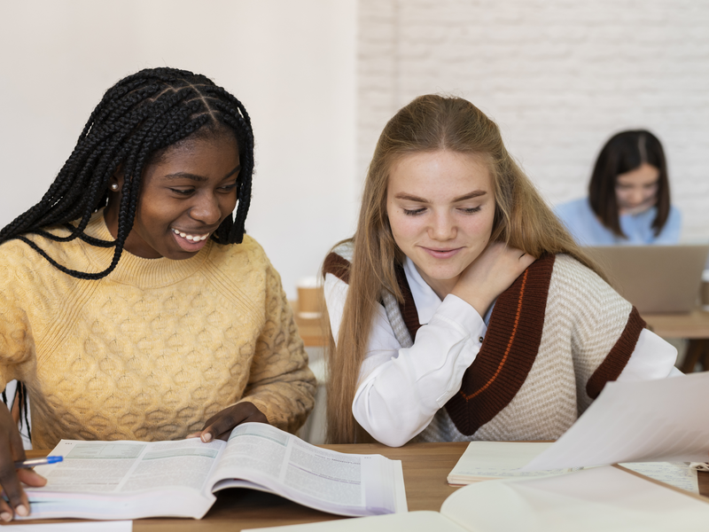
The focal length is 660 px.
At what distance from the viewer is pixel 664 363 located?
104 centimetres

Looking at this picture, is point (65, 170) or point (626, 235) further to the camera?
point (626, 235)

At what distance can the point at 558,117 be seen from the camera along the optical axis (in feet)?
10.3

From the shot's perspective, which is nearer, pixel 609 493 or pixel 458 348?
pixel 609 493

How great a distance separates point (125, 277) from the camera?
3.61ft

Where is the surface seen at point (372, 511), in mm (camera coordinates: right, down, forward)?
(20, 275, 739)

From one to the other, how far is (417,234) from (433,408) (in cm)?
27

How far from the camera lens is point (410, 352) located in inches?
40.5

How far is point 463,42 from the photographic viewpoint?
309cm

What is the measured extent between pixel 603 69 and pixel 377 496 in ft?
9.55

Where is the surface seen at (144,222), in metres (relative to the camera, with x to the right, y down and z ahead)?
(-0.33, -0.07, 1.03)

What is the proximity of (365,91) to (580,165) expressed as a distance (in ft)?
3.69

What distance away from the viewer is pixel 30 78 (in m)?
2.28

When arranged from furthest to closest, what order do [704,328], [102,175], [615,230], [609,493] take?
1. [615,230]
2. [704,328]
3. [102,175]
4. [609,493]

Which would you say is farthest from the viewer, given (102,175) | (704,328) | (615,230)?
(615,230)

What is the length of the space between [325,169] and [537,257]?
1867 mm

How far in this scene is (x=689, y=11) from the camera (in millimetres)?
3128

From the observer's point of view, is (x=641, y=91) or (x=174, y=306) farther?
(x=641, y=91)

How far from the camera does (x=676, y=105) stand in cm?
318

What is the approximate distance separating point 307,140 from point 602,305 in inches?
77.5

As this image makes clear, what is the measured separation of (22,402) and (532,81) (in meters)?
2.66

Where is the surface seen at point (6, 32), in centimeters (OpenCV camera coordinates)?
(-118, -79, 222)

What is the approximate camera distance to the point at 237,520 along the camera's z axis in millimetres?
730
